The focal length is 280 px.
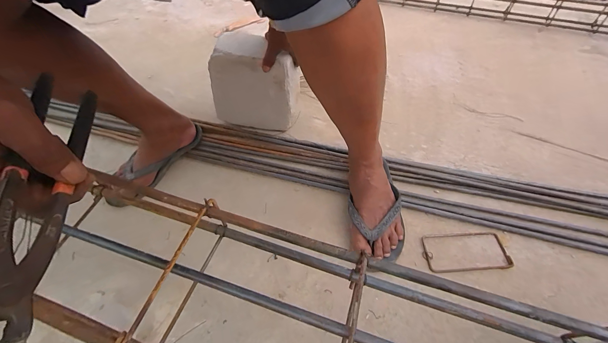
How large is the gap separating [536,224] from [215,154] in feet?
2.383

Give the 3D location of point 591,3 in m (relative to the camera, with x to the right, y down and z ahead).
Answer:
(1.197, -0.699, 1.147)

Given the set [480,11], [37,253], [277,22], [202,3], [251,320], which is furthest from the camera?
[202,3]

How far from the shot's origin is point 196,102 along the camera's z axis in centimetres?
93.0

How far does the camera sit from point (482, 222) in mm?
568

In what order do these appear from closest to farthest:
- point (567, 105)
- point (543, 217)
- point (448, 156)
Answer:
point (543, 217)
point (448, 156)
point (567, 105)

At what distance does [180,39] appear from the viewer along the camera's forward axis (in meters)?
1.122

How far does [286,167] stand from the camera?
66.9cm

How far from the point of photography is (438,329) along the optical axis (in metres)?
0.453

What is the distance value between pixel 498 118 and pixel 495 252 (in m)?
0.437

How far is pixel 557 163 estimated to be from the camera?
2.180 feet

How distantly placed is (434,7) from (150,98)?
1.329m

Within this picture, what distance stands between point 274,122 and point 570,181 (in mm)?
709

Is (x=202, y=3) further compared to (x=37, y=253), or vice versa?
(x=202, y=3)

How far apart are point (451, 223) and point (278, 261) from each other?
0.362m

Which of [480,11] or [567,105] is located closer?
[567,105]

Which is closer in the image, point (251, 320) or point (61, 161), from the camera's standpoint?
point (61, 161)

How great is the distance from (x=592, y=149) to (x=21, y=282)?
1.054 metres

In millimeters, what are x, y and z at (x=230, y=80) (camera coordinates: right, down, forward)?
(-173, -213, 646)

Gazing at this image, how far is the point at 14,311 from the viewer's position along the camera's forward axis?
156 millimetres

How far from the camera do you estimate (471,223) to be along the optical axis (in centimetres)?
56.8

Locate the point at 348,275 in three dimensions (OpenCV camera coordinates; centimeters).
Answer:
(4.7, 10.9, 28.9)

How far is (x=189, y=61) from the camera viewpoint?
1018 millimetres
